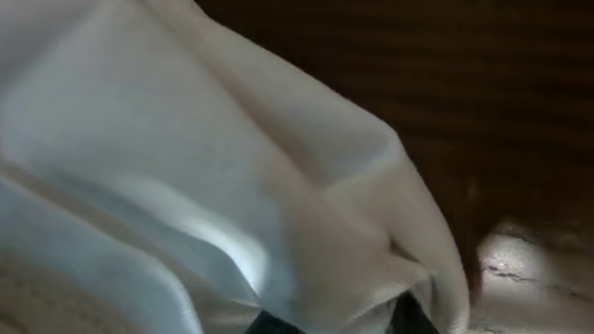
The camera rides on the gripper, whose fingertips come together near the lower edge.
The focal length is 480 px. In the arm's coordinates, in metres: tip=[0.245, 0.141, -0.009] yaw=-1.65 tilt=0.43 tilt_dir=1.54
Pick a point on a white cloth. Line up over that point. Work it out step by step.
White cloth: pixel (134, 188)
Going straight down, the gripper lands at: (339, 331)
Error right in the image ≈ -0.045 m
Error up in the image ≈ 0.024 m
Image right, in the arm's axes = (cos(yaw), sin(yaw)) = (cos(-1.65), sin(-1.65)) = (-0.079, -0.997)
Image up, in the arm's axes = (-sin(yaw), cos(yaw)) = (0.997, -0.079)
Move = error right × image right + error up × image up = -0.045 × (-0.079, -0.997) + 0.024 × (0.997, -0.079) = (0.027, 0.043) m
New position = tip + move = (0.245, 0.141) + (0.027, 0.043) = (0.272, 0.184) m
Distance to move = √(0.027² + 0.043²) = 0.051 m
Lined up before the move (within 0.02 m)? 0.051 ≥ 0.02, so no
